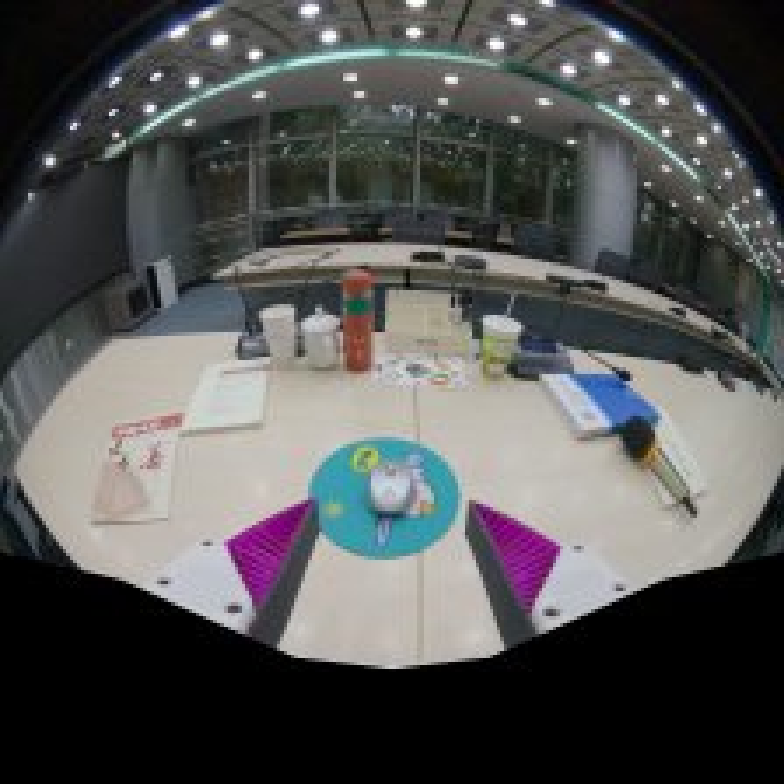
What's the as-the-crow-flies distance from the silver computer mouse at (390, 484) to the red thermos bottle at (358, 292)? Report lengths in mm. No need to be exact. approx. 384 millimeters
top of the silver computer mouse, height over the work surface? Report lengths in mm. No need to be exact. approx. 34 millimeters
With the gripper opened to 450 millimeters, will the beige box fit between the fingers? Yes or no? yes
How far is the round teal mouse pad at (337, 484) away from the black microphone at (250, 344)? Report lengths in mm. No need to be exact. approx. 502 millimeters
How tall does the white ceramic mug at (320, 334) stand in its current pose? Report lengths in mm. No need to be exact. approx. 115 millimeters
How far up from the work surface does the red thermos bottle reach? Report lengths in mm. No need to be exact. approx. 215 millimeters
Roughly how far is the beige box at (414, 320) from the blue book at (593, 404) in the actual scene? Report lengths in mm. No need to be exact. approx. 488 millimeters
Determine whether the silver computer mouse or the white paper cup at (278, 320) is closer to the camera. the silver computer mouse
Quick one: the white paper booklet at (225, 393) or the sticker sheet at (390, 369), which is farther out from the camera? the sticker sheet
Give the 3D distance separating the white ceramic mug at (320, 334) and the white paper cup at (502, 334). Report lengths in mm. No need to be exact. approx. 385 millimeters
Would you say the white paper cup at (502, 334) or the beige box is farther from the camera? the beige box
